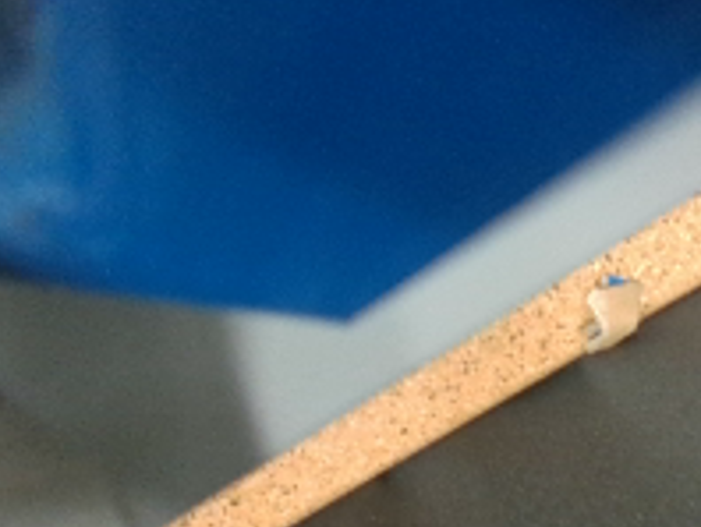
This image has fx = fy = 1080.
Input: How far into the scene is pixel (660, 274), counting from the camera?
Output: 351 millimetres
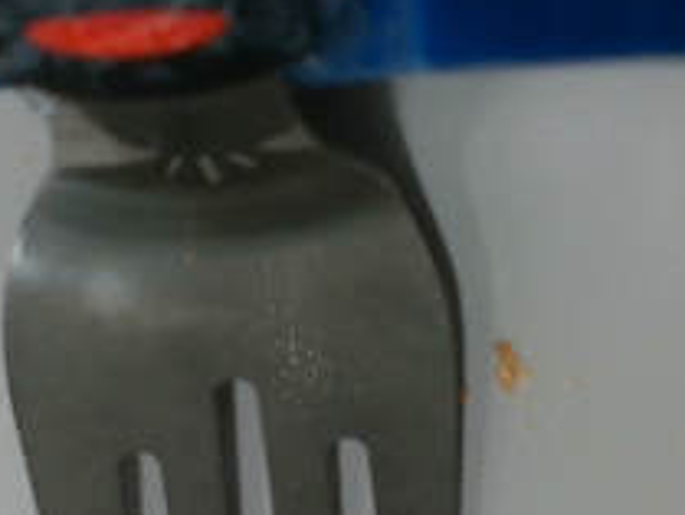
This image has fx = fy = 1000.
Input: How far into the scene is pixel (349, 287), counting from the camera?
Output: 86 millimetres
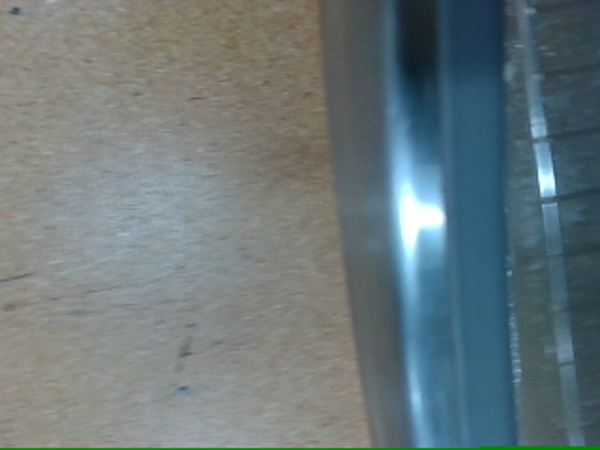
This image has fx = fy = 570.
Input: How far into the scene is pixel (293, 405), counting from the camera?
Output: 317 millimetres
